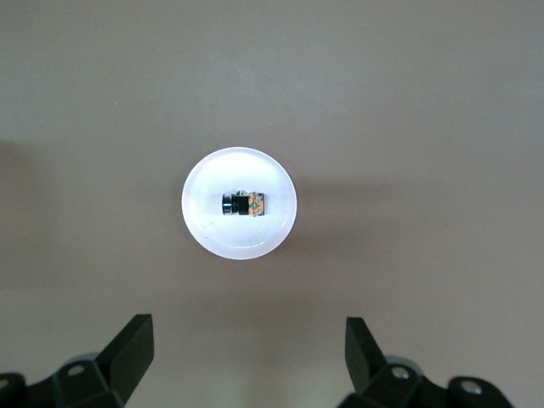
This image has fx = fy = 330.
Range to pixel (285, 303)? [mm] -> 584 mm
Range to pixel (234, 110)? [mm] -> 513 mm
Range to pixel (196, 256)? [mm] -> 567 mm
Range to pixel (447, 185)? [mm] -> 536 mm
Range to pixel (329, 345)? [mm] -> 600 mm
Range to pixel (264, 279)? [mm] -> 574 mm
